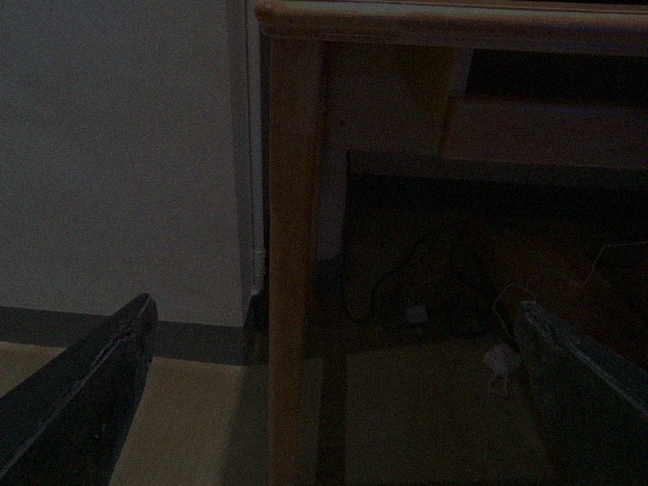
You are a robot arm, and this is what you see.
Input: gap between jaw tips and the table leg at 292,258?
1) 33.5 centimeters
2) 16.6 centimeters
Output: 1) 33.5 centimeters
